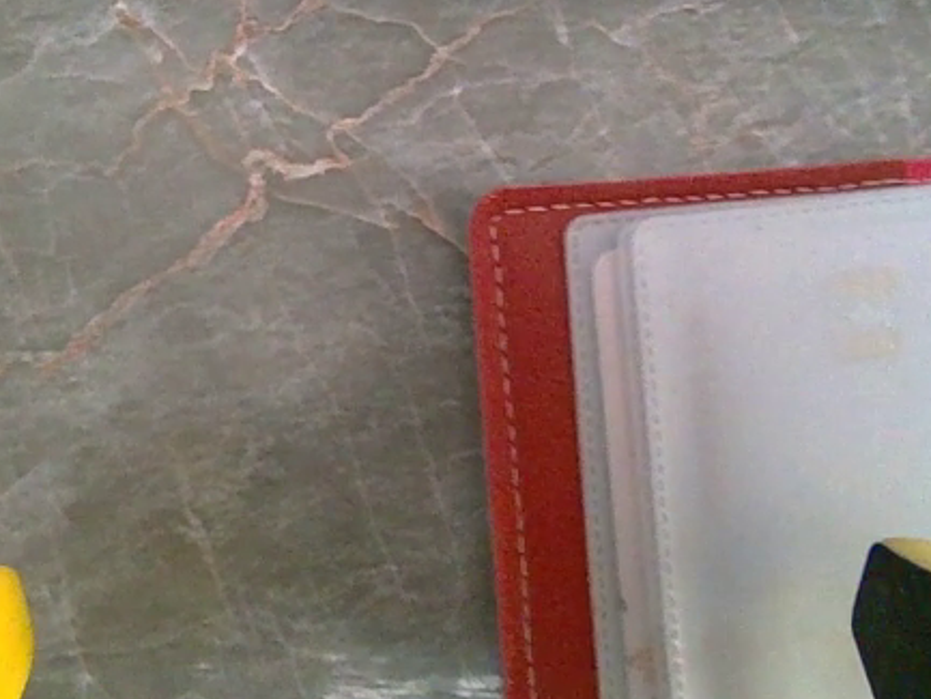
Question: Tell me how much farther the gripper must advance to line up with the red card holder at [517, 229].
(A) 6.8cm
(B) 1.0cm
(C) 1.9cm
(D) 3.6cm
Answer: D

Question: Should you shift left or right to be lined up with the red card holder?
(A) right
(B) left
Answer: A

